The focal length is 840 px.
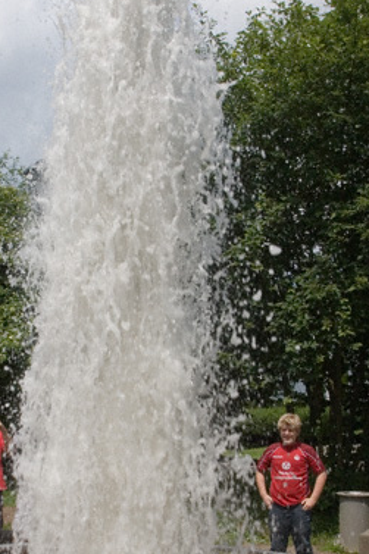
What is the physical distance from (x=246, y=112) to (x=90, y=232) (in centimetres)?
972

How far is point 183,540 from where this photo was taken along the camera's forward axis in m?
4.86

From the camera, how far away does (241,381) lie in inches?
526

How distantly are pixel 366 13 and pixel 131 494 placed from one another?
38.9 ft

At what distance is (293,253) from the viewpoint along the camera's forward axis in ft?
45.8

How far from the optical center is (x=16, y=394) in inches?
794

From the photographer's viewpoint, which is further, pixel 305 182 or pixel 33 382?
pixel 305 182

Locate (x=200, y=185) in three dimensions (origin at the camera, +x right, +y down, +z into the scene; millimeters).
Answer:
(106, -609, 5761)

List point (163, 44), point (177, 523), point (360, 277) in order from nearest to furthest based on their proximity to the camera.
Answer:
point (177, 523) → point (163, 44) → point (360, 277)

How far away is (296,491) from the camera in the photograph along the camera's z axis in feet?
25.8

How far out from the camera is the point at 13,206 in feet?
67.0

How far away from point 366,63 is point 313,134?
1313mm

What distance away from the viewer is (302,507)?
7830mm

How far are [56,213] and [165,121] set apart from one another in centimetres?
95

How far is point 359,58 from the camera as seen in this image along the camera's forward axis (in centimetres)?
1354

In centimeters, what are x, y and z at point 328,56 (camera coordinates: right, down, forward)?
(222, -341, 1360)

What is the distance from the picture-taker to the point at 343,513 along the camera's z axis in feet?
35.3

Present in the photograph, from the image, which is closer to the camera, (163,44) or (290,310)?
(163,44)

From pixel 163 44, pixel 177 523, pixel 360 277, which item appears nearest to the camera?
pixel 177 523

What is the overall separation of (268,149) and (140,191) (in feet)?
30.0

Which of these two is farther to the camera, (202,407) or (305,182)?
(305,182)

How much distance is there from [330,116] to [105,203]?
893 centimetres

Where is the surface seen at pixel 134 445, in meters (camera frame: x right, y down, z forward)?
(-0.30, 1.01, 4.99)
